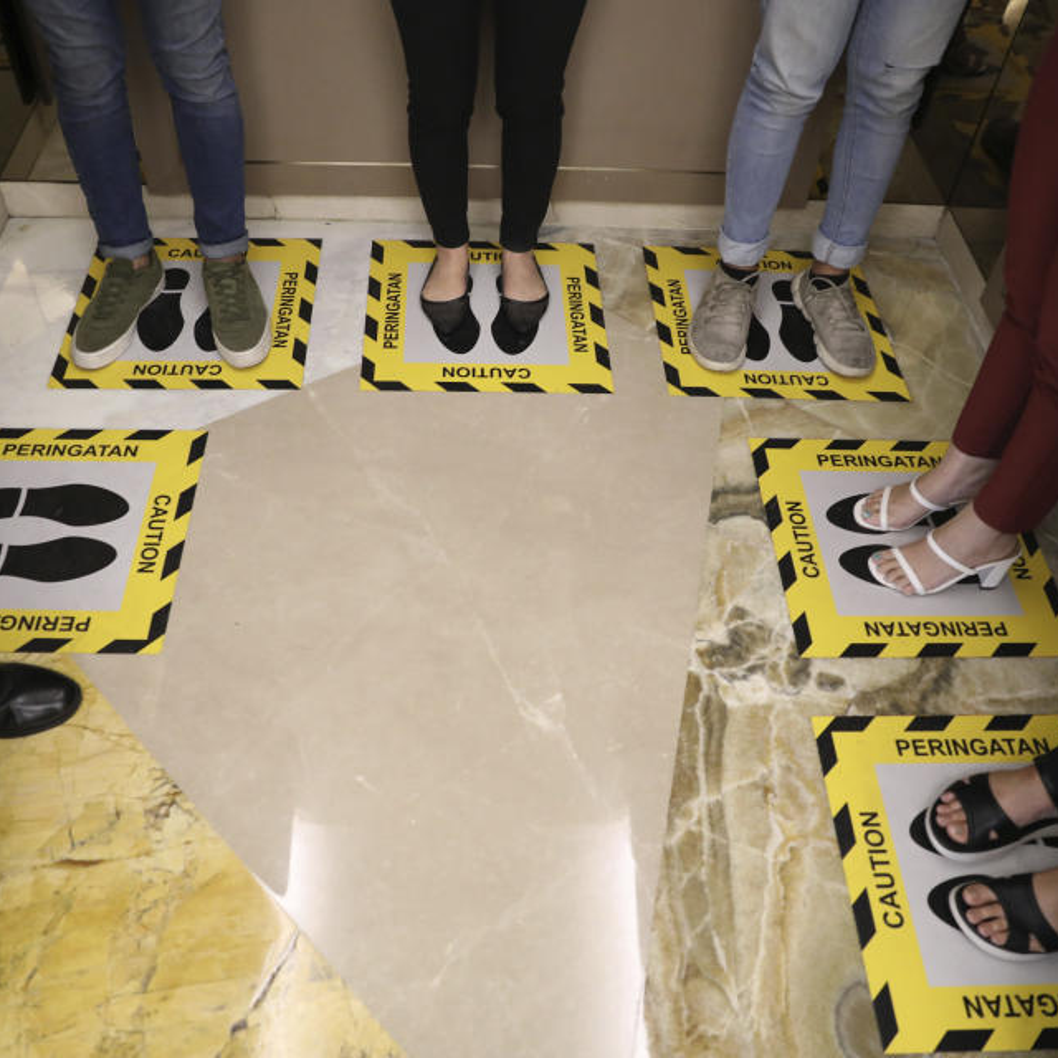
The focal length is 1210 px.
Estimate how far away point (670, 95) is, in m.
2.13
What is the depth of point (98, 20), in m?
1.74
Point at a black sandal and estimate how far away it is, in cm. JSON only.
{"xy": [1014, 918], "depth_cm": 138.1}
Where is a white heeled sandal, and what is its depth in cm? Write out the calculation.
Location: (959, 569)
Edges: (872, 571), (1017, 561)
Span in the image = sqrt((1017 - 872)^2 + (571 - 561)^2) = 145 px
Physical span ≈ 20.6 cm
Depth = focal length * physical span / span in the image = 1210 * 20.6 / 145 = 171.9 cm
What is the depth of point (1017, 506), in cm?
156.7
